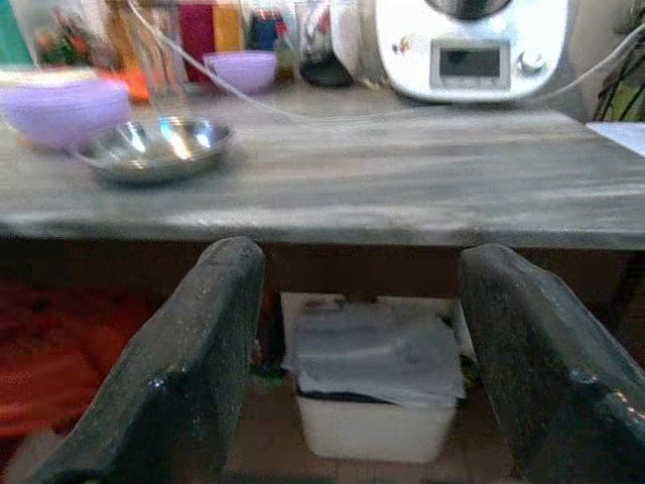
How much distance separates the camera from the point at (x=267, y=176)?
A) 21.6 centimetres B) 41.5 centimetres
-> B)
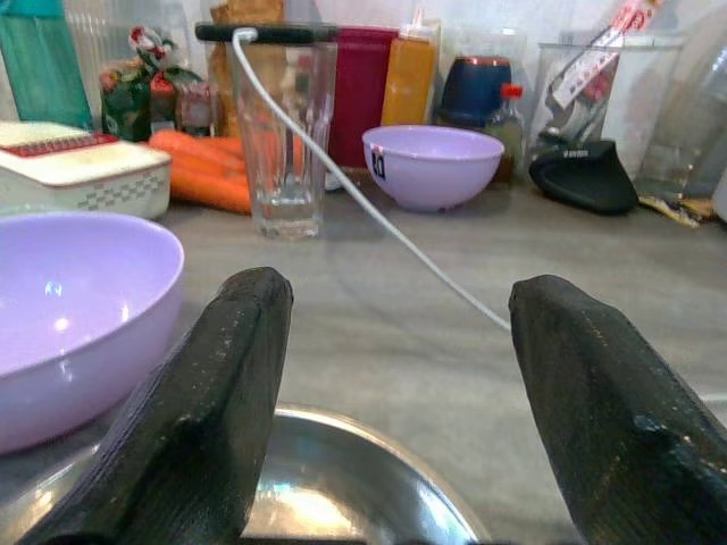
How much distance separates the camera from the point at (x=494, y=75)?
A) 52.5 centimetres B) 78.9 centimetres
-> A)
